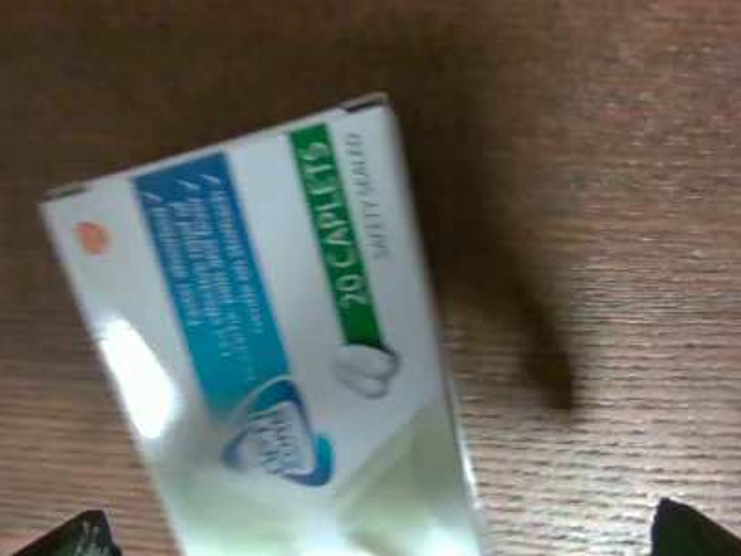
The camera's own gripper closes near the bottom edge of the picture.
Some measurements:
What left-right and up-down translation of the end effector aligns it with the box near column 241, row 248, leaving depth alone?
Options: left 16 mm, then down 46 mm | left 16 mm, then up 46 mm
left 16 mm, then up 46 mm
